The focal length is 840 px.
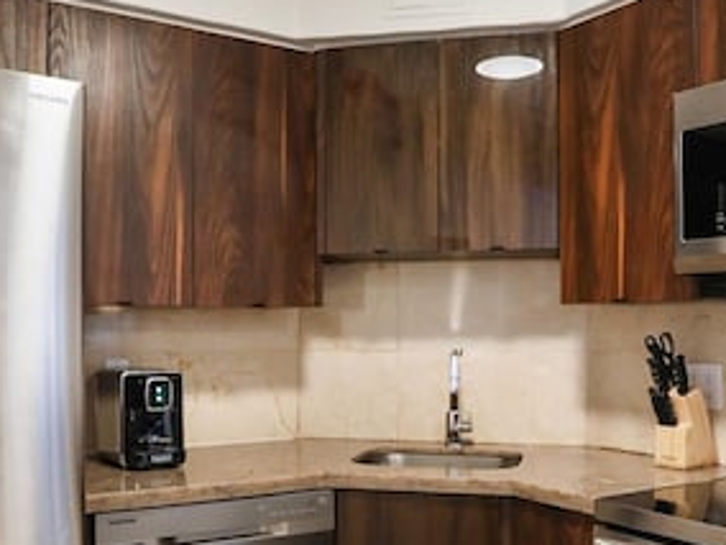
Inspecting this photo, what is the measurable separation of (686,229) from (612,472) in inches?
25.2

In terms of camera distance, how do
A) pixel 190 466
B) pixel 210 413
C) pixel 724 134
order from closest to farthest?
pixel 724 134, pixel 190 466, pixel 210 413

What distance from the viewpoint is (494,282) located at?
2.73 meters

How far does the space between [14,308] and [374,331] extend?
4.49 ft

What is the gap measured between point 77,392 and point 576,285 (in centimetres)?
133

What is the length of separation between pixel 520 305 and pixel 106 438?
1338mm

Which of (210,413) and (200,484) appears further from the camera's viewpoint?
(210,413)

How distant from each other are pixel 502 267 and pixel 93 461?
1391 mm

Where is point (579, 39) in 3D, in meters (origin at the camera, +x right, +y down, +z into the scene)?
(0.59, -0.63, 2.36)

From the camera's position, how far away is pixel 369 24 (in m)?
2.53

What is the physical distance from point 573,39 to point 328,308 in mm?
1138

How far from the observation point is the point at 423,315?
9.13ft

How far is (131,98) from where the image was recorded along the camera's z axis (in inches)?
90.2

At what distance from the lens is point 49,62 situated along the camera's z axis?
2187 millimetres

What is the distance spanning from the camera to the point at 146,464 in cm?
218

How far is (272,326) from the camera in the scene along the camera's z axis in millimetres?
2804

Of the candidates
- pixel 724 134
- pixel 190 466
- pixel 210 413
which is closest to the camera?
pixel 724 134

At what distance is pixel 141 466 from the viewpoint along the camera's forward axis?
7.12 feet

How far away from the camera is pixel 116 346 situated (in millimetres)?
2511

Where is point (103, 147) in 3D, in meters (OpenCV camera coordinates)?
(-0.69, -0.33, 2.24)

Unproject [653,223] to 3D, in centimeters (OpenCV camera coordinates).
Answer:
(72, -12, 210)

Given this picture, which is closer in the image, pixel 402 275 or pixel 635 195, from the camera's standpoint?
pixel 635 195

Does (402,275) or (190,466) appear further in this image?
(402,275)
